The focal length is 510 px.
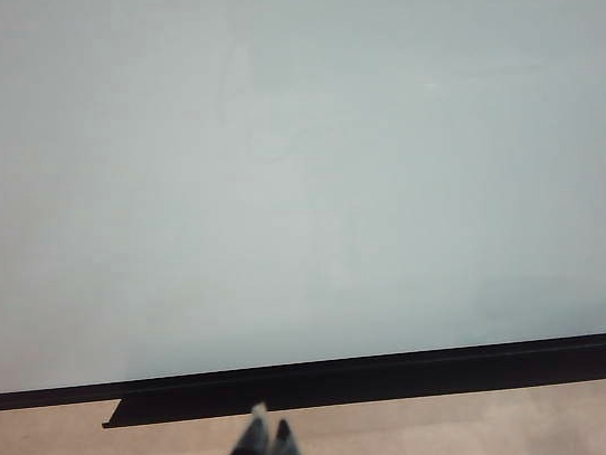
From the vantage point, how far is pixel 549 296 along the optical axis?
0.56 m

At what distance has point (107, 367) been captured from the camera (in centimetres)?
60.4

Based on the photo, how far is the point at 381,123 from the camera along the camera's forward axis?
477 millimetres

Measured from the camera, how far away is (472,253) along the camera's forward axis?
0.54 m

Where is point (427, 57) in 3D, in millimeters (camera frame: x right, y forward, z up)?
(111, 451, 151)

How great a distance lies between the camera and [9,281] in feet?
1.83

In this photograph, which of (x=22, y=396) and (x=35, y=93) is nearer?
(x=35, y=93)

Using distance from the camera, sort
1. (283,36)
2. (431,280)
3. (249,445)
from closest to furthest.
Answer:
(249,445)
(283,36)
(431,280)

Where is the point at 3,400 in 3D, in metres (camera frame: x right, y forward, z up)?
(-0.348, 0.600, -0.202)

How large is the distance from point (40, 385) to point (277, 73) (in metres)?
0.47

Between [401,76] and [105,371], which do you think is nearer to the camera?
[401,76]

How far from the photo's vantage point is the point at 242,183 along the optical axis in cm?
50.4

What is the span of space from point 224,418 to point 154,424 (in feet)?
0.25

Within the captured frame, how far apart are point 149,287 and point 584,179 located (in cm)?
46.4

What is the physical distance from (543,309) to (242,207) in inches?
14.03

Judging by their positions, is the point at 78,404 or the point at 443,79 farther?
the point at 78,404

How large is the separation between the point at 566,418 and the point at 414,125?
0.32m

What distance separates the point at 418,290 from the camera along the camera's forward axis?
1.828 feet

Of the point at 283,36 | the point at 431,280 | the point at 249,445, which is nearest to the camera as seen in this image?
the point at 249,445

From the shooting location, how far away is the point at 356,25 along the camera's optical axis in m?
0.44

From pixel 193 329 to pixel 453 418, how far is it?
29.4 centimetres

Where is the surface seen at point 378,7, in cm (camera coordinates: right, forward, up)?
(6.4, 43.5, 18.7)

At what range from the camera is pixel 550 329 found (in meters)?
0.58
